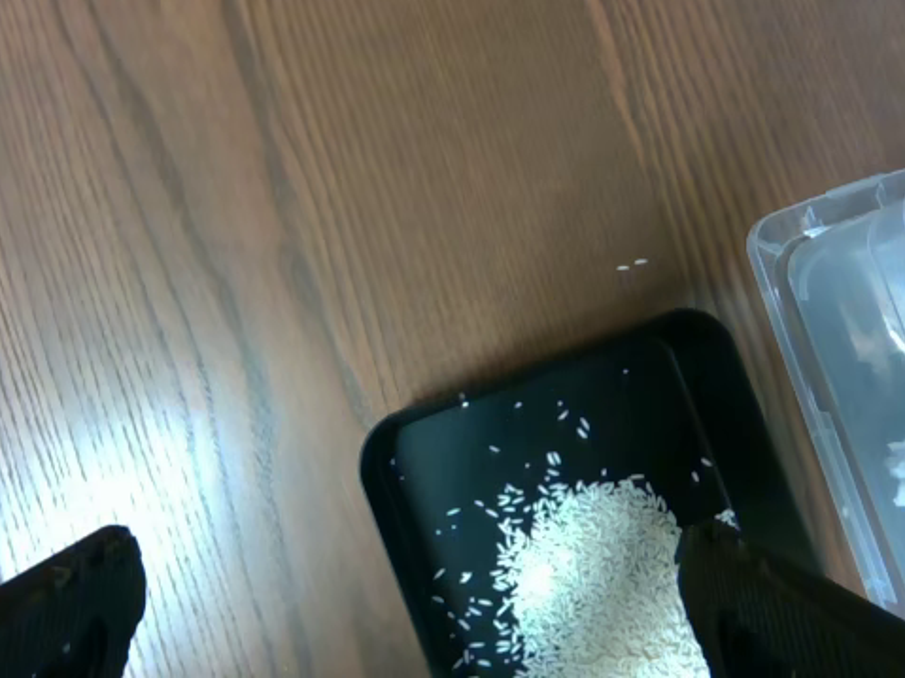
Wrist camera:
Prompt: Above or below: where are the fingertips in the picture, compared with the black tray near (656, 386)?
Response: Below

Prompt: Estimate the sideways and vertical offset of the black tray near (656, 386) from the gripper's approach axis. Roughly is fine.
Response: Right 5 inches, down 4 inches

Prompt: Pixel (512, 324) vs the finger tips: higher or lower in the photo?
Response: Higher

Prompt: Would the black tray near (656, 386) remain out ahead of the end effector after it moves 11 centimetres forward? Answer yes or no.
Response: Yes

